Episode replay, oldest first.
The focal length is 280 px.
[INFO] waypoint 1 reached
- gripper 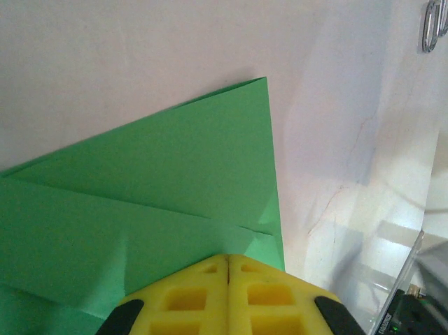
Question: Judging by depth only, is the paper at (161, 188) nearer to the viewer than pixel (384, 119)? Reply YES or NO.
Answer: YES.

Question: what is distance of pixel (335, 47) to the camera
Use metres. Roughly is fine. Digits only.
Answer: 0.13

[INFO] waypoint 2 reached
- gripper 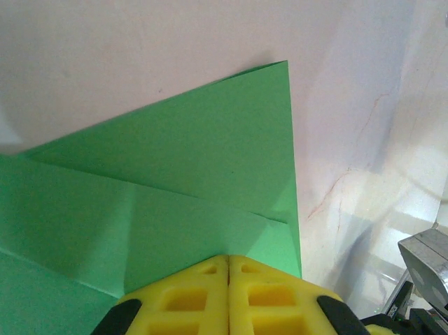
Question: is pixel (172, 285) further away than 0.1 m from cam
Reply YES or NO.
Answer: NO.

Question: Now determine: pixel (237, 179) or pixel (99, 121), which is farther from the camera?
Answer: pixel (237, 179)

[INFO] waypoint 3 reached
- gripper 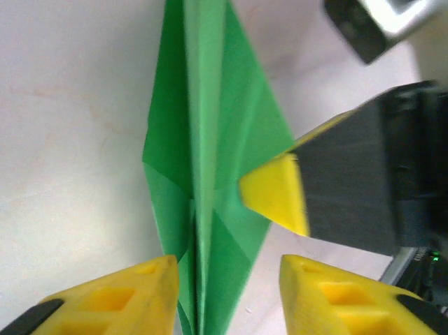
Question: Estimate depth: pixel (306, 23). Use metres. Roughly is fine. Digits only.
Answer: 0.19

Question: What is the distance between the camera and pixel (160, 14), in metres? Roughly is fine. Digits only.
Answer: 0.13

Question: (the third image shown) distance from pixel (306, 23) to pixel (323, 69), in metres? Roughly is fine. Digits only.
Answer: 0.03

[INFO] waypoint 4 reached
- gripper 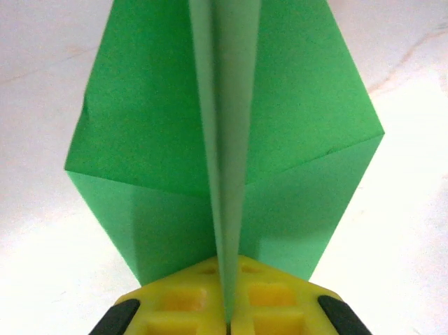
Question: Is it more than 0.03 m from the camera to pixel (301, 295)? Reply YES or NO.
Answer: YES.

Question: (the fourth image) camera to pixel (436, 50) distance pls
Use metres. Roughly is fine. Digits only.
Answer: 0.11

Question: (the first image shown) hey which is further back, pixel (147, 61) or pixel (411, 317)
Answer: pixel (411, 317)

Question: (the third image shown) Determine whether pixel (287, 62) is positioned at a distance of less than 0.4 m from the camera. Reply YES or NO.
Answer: YES.

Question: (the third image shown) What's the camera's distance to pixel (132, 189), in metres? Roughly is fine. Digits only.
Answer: 0.12

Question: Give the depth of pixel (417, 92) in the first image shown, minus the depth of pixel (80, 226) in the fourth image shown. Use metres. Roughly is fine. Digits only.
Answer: 0.19

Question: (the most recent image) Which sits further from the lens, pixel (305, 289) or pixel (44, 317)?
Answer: pixel (44, 317)

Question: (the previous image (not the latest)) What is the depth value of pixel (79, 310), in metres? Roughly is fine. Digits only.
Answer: 0.06

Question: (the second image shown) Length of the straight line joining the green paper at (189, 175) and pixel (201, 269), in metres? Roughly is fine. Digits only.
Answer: 0.03

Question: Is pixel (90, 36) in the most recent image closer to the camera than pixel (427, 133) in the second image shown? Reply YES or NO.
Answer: YES.

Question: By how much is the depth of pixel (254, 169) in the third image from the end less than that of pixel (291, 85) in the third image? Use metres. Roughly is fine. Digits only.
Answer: 0.09

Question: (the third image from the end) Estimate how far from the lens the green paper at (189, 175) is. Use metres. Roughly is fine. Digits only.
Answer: 0.07

